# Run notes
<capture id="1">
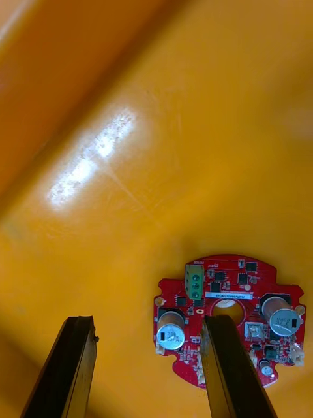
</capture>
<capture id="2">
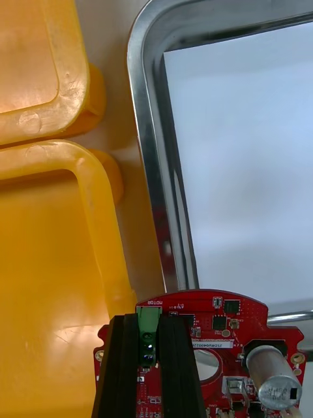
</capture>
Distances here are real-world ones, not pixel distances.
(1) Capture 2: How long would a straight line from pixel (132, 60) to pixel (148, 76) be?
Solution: 13 mm
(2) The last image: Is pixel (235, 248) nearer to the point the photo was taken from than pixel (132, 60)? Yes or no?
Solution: No
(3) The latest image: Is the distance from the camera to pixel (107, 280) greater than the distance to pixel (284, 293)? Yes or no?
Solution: No
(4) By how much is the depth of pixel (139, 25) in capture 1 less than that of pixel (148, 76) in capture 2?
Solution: 31 mm
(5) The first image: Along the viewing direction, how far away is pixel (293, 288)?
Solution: 151 mm
